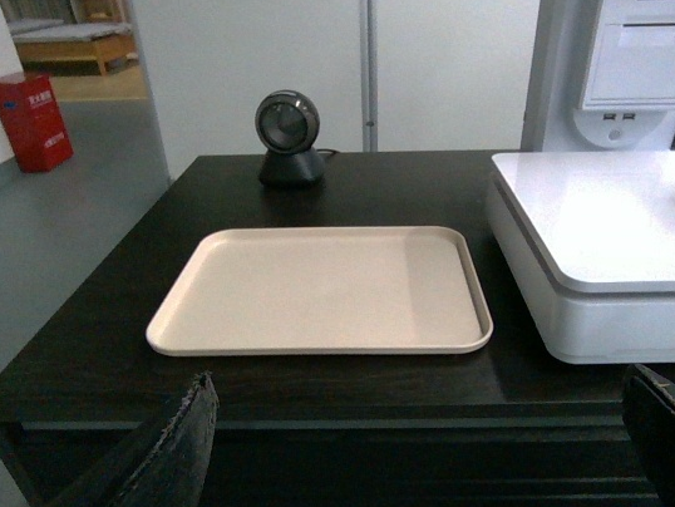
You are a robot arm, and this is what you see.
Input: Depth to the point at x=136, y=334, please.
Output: 47.3 cm
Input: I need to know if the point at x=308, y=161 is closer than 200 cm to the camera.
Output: yes
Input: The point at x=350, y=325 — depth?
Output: 45.9 cm
